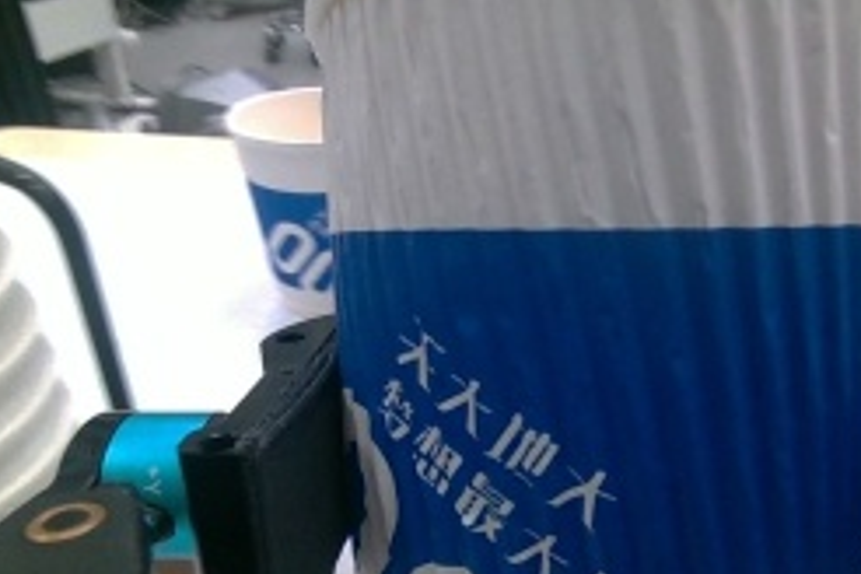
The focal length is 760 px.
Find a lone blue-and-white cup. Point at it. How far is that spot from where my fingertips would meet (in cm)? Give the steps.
Where the fingertips would meet: pixel (593, 409), depth ≈ 11.4 cm
Lone blue-and-white cup: pixel (285, 187), depth ≈ 32.2 cm
Forward = object depth − fingertip depth = 32.2 − 11.4 = 20.8 cm
Right of the fingertips ≈ -11.3 cm
Down from the fingertips ≈ -8.1 cm
Distance = √(forward² + right² + down²) = √(20.8² + (-11.3)² + (-8.1)²) = 25.0 cm
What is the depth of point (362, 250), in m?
0.076
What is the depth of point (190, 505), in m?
0.071
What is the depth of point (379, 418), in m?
0.077
